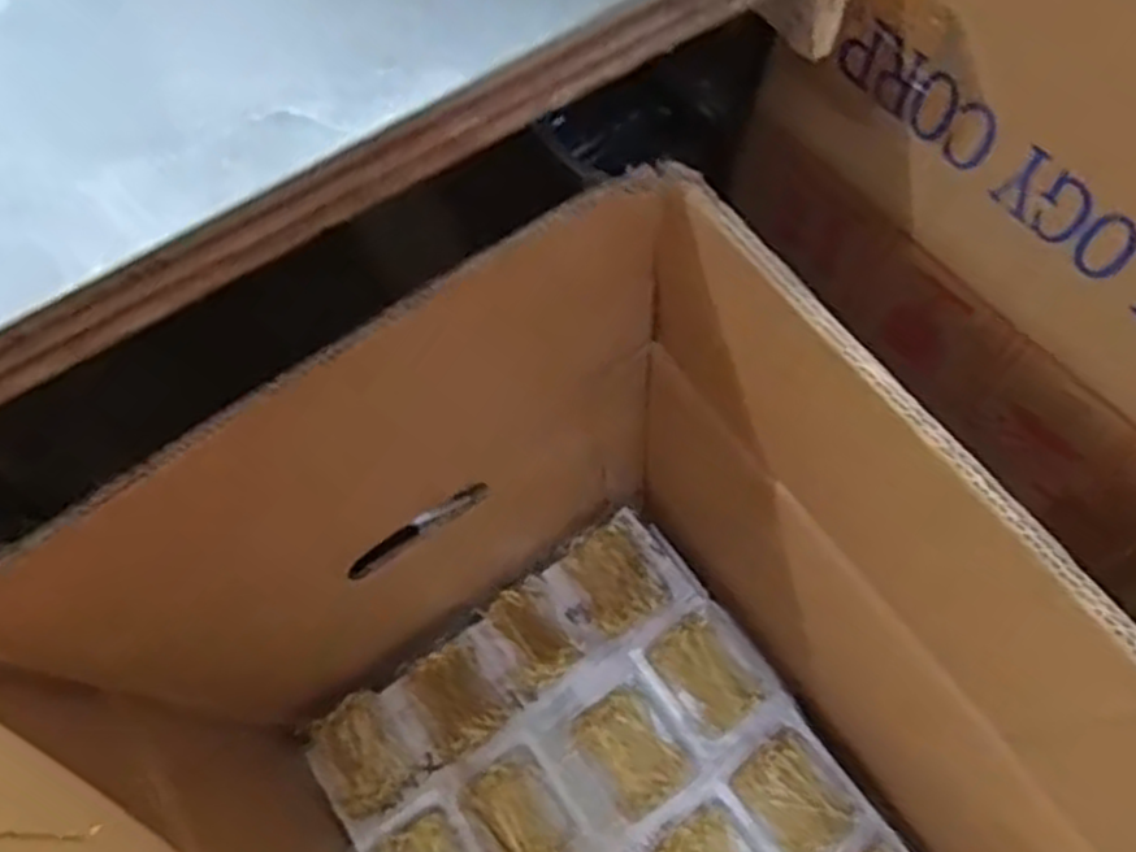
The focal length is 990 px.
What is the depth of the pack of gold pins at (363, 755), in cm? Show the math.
Opposite edges: (336, 707), (392, 806)
Physical size ≈ 7.6 cm
Size in pixels = √((392 - 336)² + (806 - 707)²) = 114 px
Distance = focal length × physical size / size in pixels = 990 × 7.6 / 114 = 66.0 cm
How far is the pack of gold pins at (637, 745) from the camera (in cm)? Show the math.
Opposite edges: (594, 703), (665, 799)
Physical size ≈ 7.7 cm
Size in pixels = √((665 - 594)² + (799 - 703)²) = 119 px
Distance = focal length × physical size / size in pixels = 990 × 7.7 / 119 = 64.1 cm
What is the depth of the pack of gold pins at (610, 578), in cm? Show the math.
Opposite edges: (559, 617), (664, 551)
Physical size ≈ 8.6 cm
Size in pixels = √((664 - 559)² + (617 - 551)²) = 124 px
Distance = focal length × physical size / size in pixels = 990 × 8.6 / 124 = 68.7 cm
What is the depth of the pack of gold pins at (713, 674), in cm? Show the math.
Opposite edges: (670, 626), (743, 719)
Physical size ≈ 7.8 cm
Size in pixels = √((743 - 670)² + (719 - 626)²) = 118 px
Distance = focal length × physical size / size in pixels = 990 × 7.8 / 118 = 65.4 cm
